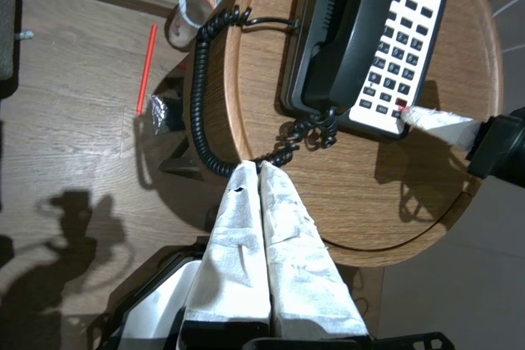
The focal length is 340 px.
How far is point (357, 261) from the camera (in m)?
0.394
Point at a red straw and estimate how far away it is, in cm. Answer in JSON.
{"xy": [153, 29], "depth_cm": 88.7}
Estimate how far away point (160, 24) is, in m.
0.897
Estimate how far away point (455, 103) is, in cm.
44.2
